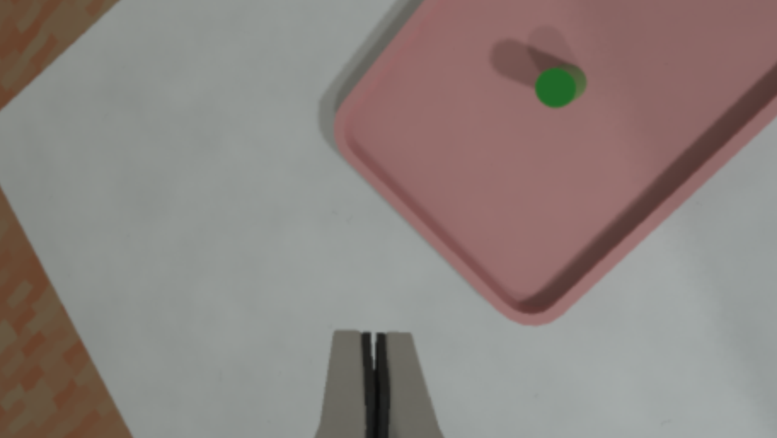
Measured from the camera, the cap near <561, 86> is 14 in away.
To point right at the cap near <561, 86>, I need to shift 4 in to the right and 1 in up.
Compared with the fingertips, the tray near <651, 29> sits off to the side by 5 in to the right.
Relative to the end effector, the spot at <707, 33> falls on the right.
